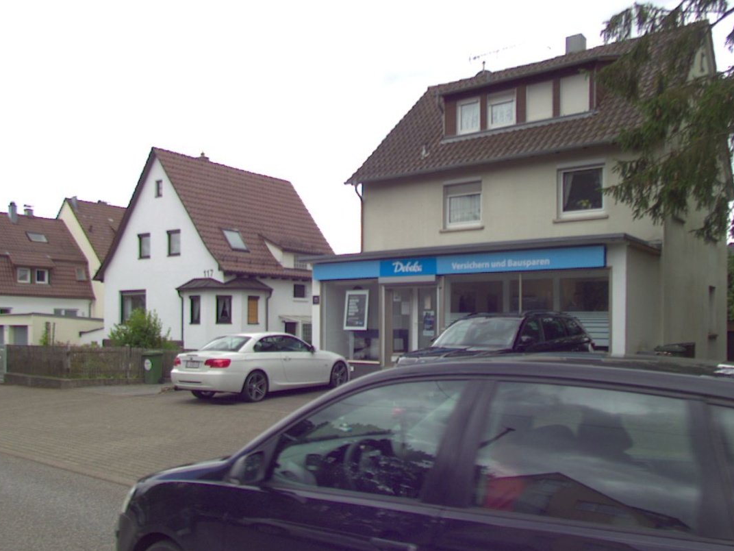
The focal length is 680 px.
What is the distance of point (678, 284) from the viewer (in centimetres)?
1665

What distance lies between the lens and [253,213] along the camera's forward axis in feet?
110

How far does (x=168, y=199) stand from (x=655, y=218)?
2270 cm

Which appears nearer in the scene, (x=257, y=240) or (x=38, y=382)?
(x=38, y=382)

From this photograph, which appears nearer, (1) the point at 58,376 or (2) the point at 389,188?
(1) the point at 58,376

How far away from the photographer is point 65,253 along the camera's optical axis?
5081 centimetres

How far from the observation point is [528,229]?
695 inches

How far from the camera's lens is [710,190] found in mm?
11515

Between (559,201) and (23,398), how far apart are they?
45.4 ft

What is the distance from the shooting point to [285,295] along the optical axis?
3174 centimetres

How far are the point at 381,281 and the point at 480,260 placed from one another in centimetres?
269

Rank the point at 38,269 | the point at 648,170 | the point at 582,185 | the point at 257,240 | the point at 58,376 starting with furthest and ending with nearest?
the point at 38,269 → the point at 257,240 → the point at 582,185 → the point at 58,376 → the point at 648,170

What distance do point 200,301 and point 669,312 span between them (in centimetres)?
1894

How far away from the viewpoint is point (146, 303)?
3139 cm

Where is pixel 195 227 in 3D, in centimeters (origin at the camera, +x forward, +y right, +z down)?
(2939, -739, -201)

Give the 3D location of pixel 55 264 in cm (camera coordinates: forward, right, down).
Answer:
(4915, -2268, -78)

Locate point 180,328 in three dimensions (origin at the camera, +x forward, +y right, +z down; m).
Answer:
(30.03, -8.32, 2.30)

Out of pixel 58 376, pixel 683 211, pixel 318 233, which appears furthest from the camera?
pixel 318 233

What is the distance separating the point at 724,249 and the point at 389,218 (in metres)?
10.7

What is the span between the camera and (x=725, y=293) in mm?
22042

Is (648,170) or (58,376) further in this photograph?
(58,376)

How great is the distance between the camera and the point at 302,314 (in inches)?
1289

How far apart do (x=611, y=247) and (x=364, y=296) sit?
6290 millimetres
